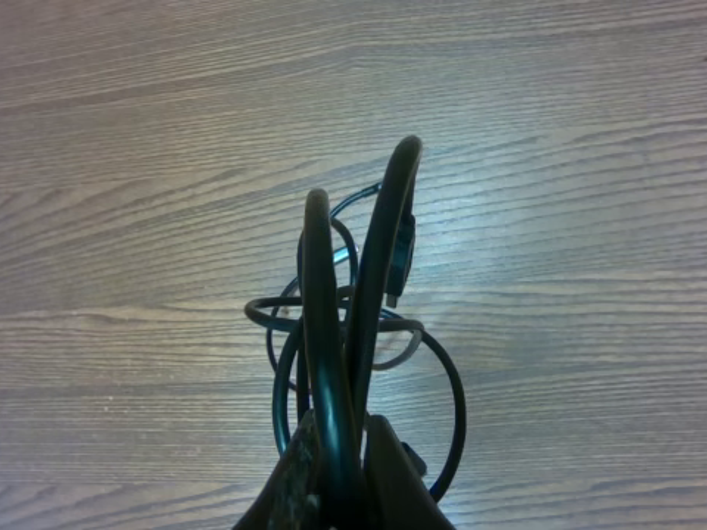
Q1. I need the actual distance from the point at (507, 502) to the point at (551, 473), not the on-screen one.
A: 0.043 m
B: 0.008 m
C: 0.014 m
D: 0.025 m
A1. A

Q2. I need the actual distance from the point at (198, 273) to the point at (460, 167), not the on-screen one.
A: 0.593 m
B: 0.254 m
C: 0.388 m
A2. B

Q3. I need the actual distance from the point at (39, 41) to the point at (445, 451), not the on-screen one.
A: 0.560 m
B: 0.304 m
C: 0.165 m
A3. A

Q4. How far does the point at (198, 273) lie from the point of view of this shot?
A: 0.758 m
B: 0.442 m
C: 0.257 m
A4. B

